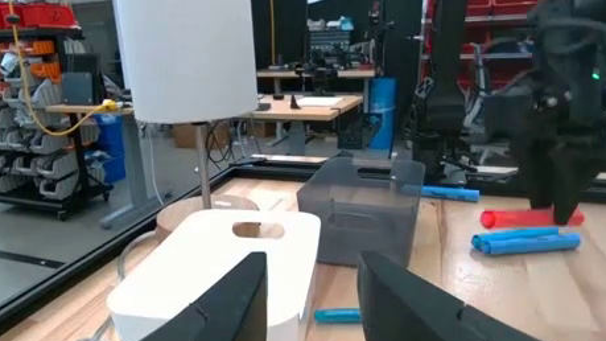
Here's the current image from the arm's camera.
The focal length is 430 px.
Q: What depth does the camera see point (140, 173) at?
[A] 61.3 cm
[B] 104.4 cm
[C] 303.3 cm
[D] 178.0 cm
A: [C]
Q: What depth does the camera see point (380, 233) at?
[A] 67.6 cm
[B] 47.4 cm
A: [B]
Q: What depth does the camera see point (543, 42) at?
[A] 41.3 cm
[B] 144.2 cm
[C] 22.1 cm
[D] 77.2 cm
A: [A]
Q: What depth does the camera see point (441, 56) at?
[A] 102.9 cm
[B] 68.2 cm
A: [B]
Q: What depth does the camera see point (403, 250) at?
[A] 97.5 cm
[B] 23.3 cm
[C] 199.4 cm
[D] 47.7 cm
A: [D]
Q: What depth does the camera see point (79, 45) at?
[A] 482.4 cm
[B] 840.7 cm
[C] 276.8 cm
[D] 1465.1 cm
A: [C]
